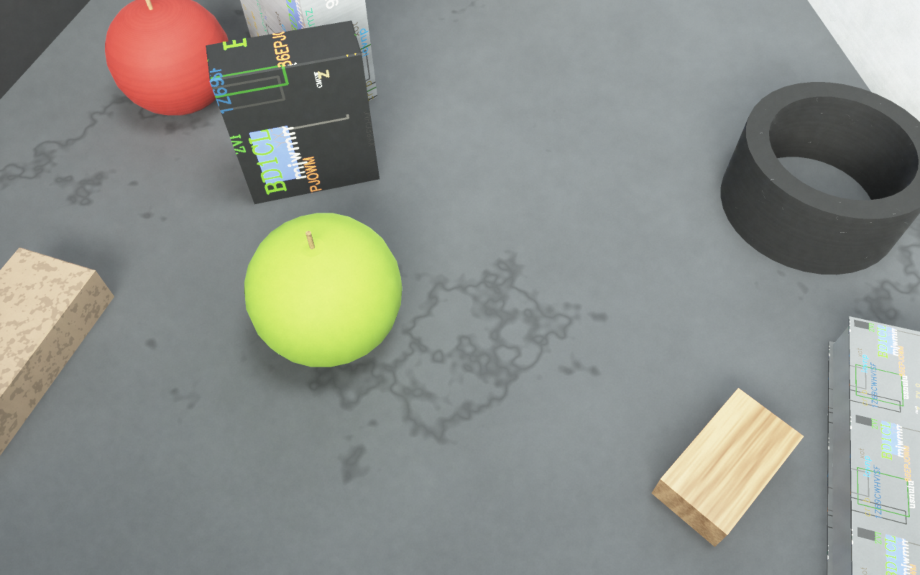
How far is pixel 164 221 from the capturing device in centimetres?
42.8

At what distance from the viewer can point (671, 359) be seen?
1.231 feet

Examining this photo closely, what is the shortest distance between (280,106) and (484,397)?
182 mm

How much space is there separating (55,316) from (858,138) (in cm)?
44.3

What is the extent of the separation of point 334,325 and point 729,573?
20.2 centimetres

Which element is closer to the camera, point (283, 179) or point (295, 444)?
point (295, 444)

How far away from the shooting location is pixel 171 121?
1.553 feet

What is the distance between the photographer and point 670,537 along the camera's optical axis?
0.326 metres

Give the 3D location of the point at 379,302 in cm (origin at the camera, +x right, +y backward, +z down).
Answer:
(-3.7, -33.6, 0.7)

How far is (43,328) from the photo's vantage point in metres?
0.357

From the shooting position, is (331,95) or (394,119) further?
(394,119)

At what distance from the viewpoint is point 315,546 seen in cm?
32.5

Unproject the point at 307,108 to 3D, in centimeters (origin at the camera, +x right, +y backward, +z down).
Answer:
(-8.0, -38.6, -9.3)

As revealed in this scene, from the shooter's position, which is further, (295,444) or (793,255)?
(793,255)

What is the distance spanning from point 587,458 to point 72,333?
0.865 ft

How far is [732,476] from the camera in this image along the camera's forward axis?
0.322 m

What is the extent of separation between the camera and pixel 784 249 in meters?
0.398
